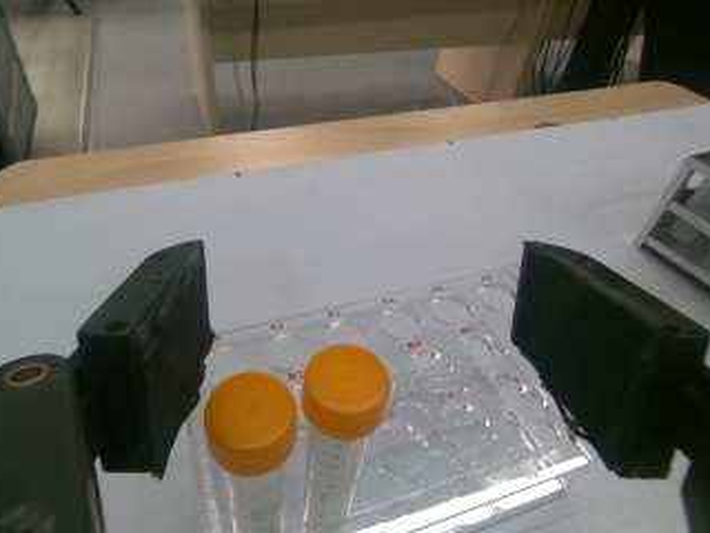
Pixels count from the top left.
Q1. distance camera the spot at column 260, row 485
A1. approx. 0.113 metres

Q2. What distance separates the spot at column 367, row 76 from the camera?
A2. approx. 2.280 metres

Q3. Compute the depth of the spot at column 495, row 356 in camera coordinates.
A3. approx. 0.191 metres

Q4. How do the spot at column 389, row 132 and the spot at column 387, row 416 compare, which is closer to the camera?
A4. the spot at column 387, row 416

